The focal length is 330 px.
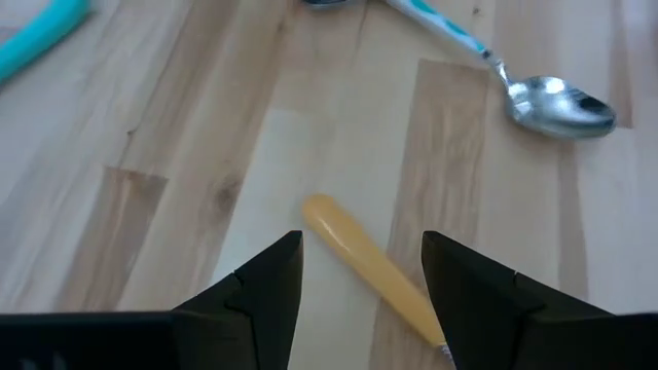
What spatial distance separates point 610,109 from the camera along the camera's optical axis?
179 millimetres

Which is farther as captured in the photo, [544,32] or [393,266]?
[544,32]

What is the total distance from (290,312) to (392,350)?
97 mm

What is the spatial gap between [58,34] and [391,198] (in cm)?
24.6

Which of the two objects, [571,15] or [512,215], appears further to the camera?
[571,15]

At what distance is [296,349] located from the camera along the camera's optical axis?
162 mm

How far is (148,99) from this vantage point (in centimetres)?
21.1

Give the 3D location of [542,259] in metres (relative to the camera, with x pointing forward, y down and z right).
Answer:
(0.174, 0.038, 0.111)

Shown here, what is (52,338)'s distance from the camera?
1.41 inches

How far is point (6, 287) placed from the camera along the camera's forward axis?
174mm

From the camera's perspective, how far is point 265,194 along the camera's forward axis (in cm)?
18.9

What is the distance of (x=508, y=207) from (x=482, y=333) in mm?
132

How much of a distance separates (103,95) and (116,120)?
0.075ft

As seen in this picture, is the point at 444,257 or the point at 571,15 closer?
the point at 444,257

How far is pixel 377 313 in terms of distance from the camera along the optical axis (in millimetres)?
167

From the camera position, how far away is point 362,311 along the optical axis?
167 mm

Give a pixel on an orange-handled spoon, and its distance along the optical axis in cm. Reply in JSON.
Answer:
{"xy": [372, 269], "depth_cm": 16.9}

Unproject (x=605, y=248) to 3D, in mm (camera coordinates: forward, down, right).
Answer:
(175, 32, 145)
